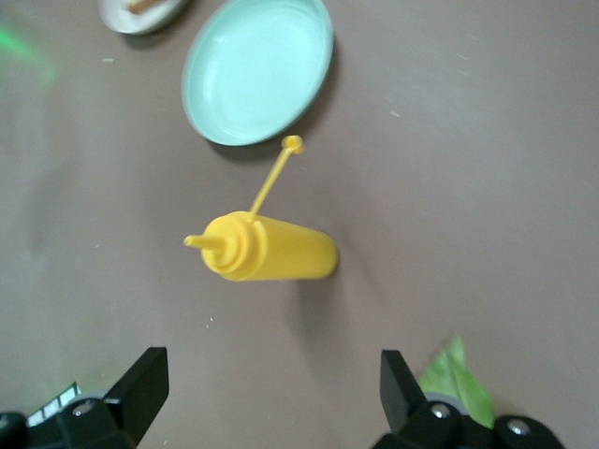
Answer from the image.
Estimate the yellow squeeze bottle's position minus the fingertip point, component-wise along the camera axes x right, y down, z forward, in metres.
(-0.025, -0.048, 0.062)
